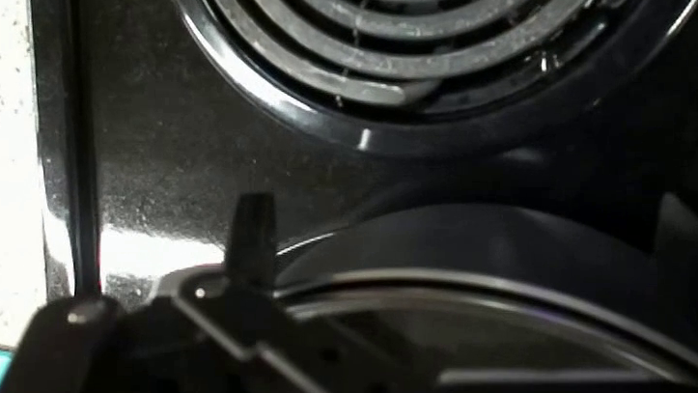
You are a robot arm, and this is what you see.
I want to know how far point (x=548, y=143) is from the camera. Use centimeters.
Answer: 22.9 cm
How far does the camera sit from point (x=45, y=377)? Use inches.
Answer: 3.7 in
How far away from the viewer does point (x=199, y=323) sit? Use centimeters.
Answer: 10.8 cm
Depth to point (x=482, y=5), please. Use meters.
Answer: 0.208 m
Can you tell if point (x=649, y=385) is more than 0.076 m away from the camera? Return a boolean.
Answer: True
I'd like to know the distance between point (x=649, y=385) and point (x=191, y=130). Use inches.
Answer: 7.9 in
